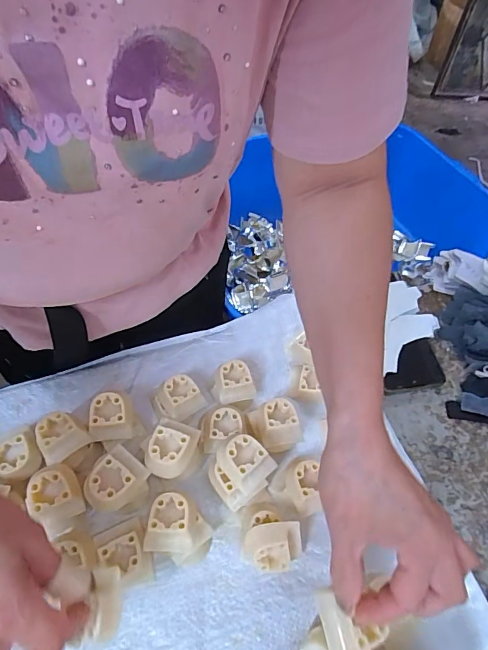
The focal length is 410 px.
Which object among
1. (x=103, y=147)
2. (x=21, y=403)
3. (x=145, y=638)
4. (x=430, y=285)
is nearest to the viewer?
(x=103, y=147)

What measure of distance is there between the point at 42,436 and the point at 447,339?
44.6 centimetres

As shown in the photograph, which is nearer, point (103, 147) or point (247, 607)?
point (103, 147)

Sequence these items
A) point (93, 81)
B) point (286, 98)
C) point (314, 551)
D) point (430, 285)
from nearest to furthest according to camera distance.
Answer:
point (93, 81) → point (286, 98) → point (314, 551) → point (430, 285)

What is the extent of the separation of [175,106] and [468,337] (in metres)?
0.396

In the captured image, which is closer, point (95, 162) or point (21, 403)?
point (95, 162)

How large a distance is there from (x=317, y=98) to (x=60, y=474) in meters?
0.335

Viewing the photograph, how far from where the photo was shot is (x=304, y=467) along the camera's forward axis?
0.370 m

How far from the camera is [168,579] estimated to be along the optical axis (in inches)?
13.46

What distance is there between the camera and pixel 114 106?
19.9 cm

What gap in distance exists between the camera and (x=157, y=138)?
21.9 centimetres

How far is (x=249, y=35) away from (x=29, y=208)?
151 millimetres

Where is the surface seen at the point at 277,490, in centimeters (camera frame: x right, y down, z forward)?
(3.1, 15.2, 38.2)

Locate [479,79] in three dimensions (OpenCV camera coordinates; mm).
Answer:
(1251, -1305, 2202)

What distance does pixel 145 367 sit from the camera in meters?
0.450

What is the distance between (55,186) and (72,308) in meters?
0.174

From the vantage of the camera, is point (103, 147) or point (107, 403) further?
point (107, 403)

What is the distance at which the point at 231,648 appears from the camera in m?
0.318

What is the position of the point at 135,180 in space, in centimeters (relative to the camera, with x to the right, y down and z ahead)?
(-6.3, -8.4, 24.0)

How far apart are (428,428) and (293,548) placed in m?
0.195

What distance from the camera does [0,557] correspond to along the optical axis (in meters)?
0.221

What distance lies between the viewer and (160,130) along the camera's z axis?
8.52 inches

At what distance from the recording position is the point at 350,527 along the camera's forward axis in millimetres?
241
